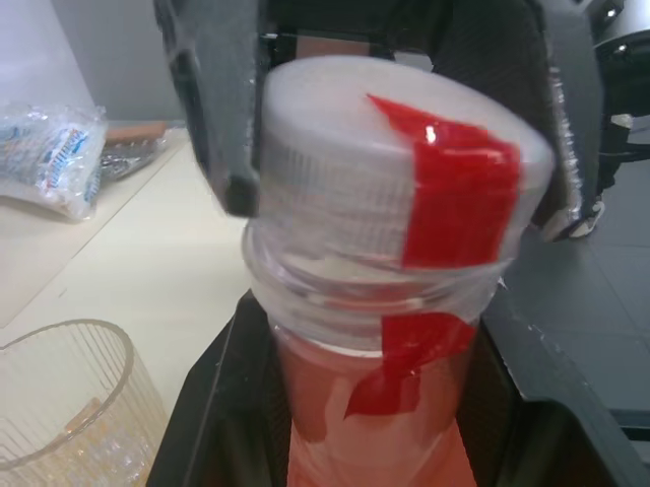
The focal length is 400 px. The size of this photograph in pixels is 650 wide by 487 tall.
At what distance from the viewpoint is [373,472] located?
0.226 ft

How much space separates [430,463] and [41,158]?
1.668 feet

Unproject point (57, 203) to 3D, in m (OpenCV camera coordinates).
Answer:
(-0.280, -0.043, 0.425)

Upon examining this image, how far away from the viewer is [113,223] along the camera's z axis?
17.02 inches

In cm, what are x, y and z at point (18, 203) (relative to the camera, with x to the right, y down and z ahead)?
(-36.3, -4.9, 48.0)

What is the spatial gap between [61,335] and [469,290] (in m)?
0.19

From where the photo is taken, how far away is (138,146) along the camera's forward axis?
55.0cm

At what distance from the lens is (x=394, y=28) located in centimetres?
8.7

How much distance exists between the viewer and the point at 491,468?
0.06 m

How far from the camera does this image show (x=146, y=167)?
1.772 ft

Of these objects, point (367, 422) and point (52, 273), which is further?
point (52, 273)

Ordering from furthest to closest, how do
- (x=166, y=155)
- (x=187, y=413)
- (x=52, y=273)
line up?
(x=166, y=155) > (x=52, y=273) > (x=187, y=413)

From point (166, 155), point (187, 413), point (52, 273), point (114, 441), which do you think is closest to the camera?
point (187, 413)

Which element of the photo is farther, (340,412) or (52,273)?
(52,273)

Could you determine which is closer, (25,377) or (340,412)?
(340,412)

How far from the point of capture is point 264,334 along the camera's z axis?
62 mm

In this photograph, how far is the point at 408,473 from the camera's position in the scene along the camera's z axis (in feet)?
0.23

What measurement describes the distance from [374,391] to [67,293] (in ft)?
1.19

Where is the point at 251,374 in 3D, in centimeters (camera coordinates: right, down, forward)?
(-1.0, 1.9, 5.7)

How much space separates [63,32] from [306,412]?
3.195ft

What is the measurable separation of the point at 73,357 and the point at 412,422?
177 millimetres

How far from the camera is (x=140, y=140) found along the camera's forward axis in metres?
0.56

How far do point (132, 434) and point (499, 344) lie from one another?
6.19 inches
